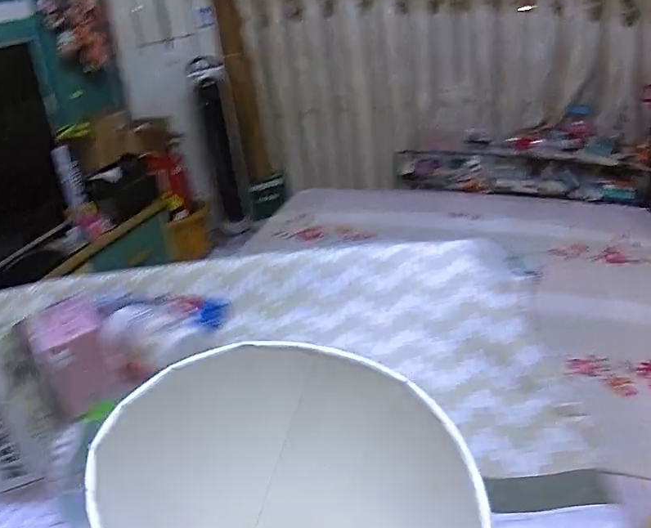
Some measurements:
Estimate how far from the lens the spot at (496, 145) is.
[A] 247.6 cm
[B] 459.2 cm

[A]

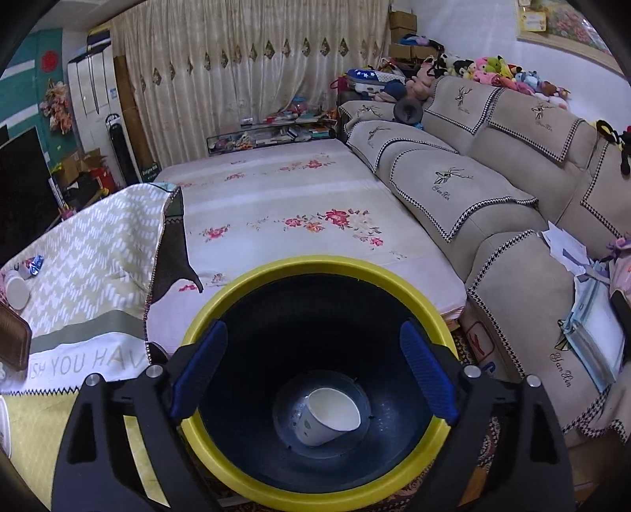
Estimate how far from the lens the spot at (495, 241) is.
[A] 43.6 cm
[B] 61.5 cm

[B]

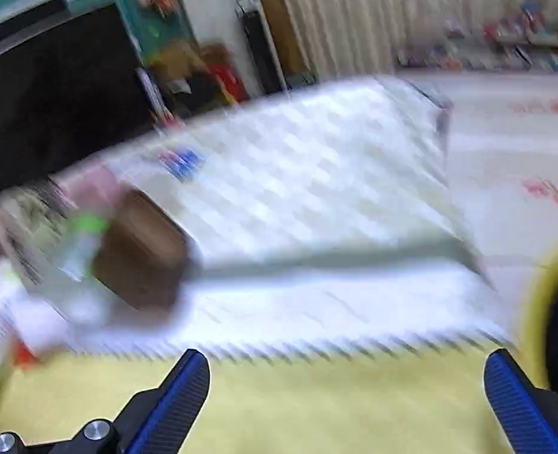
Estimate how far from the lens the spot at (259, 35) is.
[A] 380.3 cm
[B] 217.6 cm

[B]

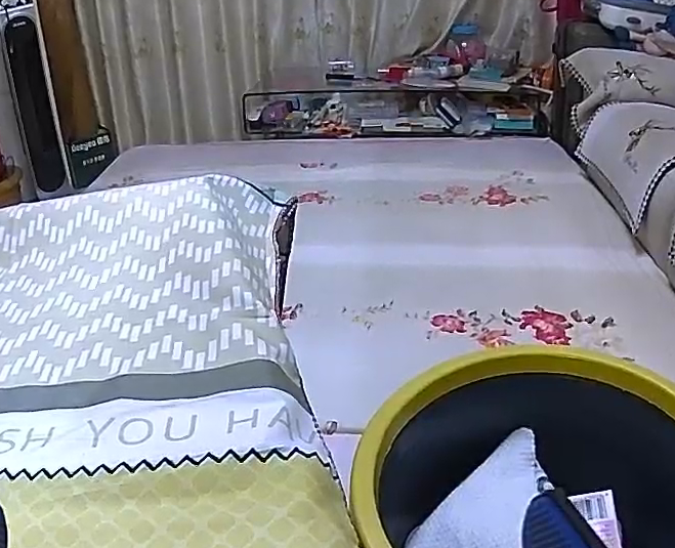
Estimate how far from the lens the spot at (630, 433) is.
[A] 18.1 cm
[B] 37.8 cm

[B]

